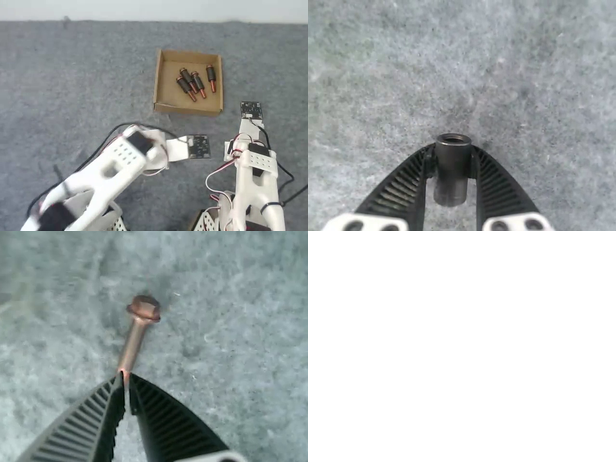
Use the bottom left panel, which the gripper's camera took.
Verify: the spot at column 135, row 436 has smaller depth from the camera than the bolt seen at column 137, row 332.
no
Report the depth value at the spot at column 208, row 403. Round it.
That's 16 centimetres.
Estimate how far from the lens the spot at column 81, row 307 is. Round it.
It's about 14 centimetres away.
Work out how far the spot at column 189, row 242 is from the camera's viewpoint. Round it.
Close to 13 centimetres.
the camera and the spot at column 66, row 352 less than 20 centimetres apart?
yes
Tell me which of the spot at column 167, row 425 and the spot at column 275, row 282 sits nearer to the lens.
The spot at column 167, row 425 sits closer.
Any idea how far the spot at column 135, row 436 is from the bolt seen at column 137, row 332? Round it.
roughly 7 centimetres
